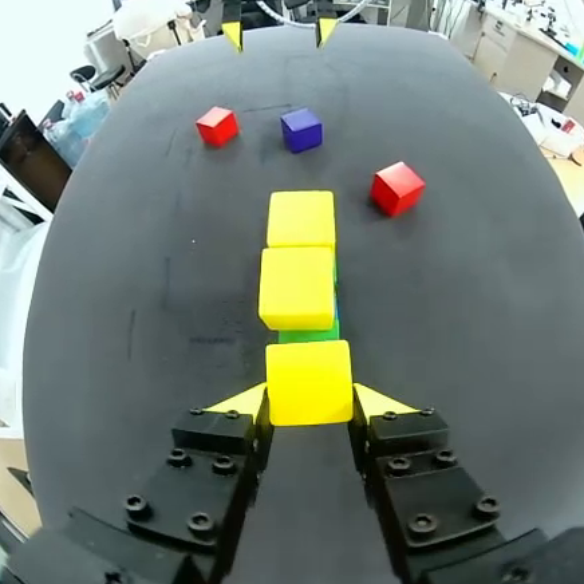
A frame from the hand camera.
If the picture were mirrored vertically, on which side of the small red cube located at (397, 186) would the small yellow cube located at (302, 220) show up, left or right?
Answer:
left
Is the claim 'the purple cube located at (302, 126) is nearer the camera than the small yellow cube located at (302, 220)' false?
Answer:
yes
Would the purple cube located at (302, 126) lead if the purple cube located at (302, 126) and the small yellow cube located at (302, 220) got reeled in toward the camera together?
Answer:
no
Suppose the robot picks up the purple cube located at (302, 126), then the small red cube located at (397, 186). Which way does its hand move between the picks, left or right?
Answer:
right
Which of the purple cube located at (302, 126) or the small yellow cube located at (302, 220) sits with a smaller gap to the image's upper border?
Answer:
the purple cube
